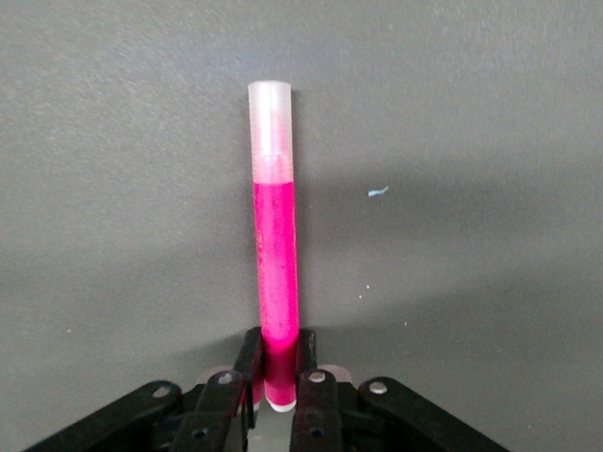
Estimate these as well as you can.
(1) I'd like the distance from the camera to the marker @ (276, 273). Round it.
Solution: It's roughly 14 centimetres from the lens.
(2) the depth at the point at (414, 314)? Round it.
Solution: The camera is 16 centimetres from the point at (414, 314).
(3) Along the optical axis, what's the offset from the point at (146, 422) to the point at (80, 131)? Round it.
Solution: Roughly 4 centimetres farther from the camera.
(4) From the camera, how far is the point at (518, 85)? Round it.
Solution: The point at (518, 85) sits about 14 centimetres away.
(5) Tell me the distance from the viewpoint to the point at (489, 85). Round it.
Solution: I'd estimate 14 centimetres.
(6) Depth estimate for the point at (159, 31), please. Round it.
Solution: The camera is 14 centimetres from the point at (159, 31).
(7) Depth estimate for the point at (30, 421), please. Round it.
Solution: About 17 centimetres from the camera.
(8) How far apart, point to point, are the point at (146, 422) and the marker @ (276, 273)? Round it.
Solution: Approximately 6 centimetres.
